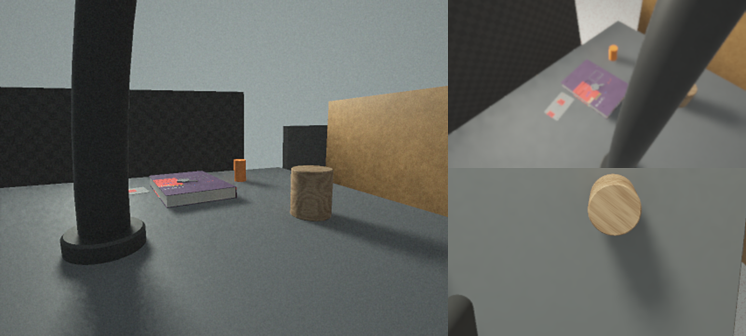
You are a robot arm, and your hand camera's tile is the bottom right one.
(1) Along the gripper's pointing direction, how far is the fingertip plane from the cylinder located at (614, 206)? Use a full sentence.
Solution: The axial distance from the jaws to the cylinder located at (614, 206) is 11.0 in.
